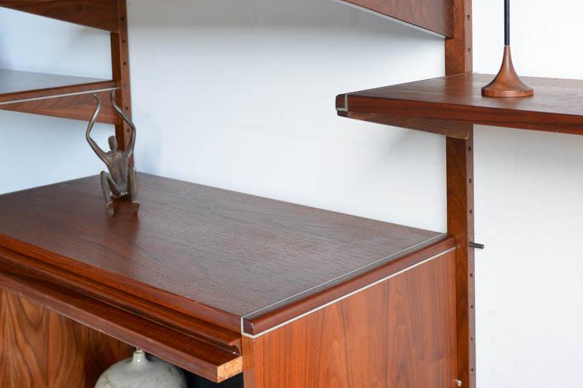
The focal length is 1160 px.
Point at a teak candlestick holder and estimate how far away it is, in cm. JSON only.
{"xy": [506, 71], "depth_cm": 129.1}
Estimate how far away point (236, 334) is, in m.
1.244
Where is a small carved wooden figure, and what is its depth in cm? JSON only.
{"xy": [116, 161], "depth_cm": 173.5}
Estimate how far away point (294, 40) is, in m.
1.699
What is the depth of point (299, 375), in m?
1.277
